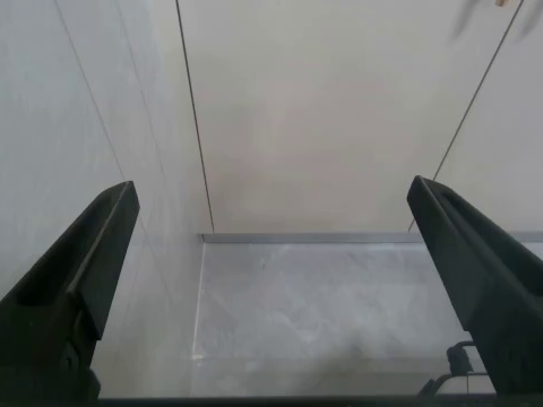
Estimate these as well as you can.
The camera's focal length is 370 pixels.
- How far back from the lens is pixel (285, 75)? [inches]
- about 18.6 inches
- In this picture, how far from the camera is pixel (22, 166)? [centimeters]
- about 21.2 centimeters
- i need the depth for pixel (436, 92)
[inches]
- about 20.5 inches
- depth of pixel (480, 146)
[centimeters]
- about 61.2 centimeters
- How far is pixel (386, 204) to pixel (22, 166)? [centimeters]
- about 61.7 centimeters
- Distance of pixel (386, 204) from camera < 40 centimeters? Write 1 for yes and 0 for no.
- 0
